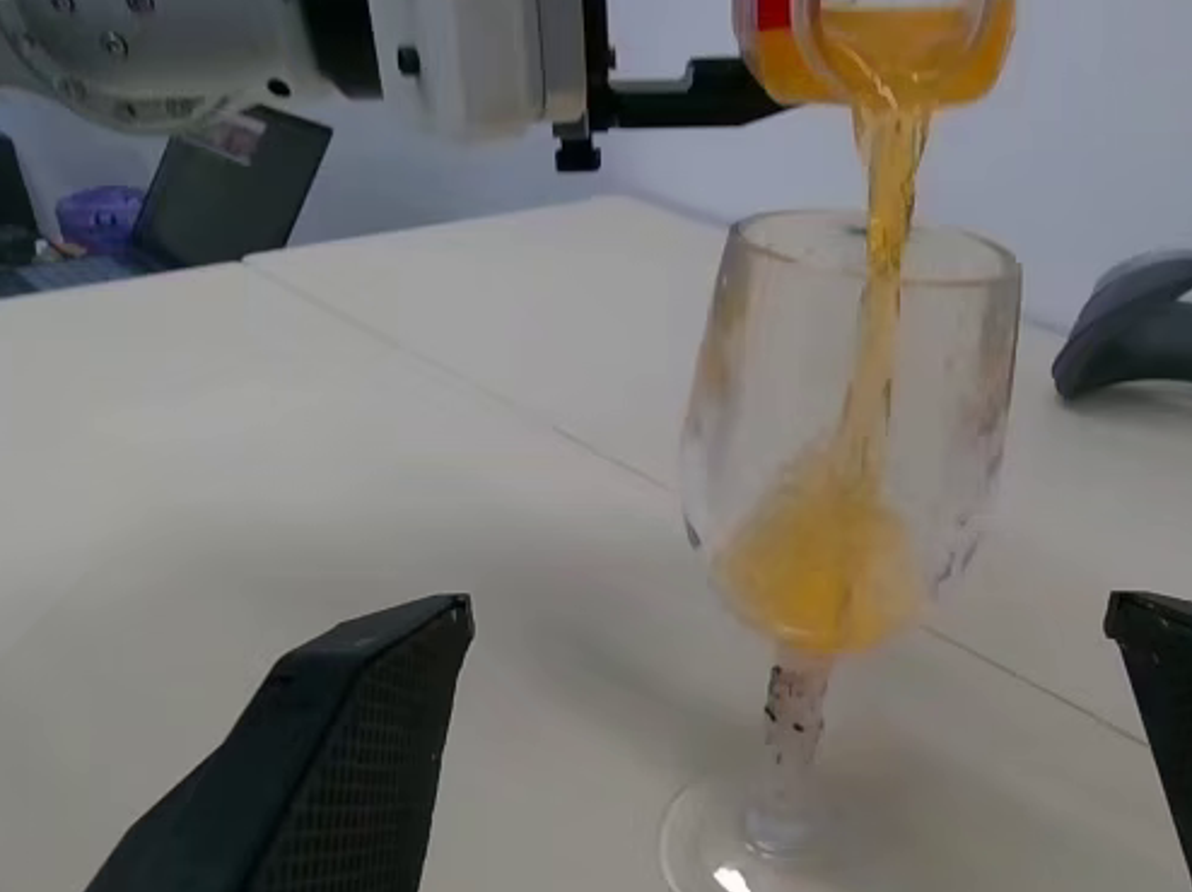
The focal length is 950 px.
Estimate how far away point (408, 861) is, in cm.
8.2
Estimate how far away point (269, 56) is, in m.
0.229
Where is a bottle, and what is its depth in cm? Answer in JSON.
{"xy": [838, 27], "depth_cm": 20.3}
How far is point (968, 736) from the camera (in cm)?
32.1
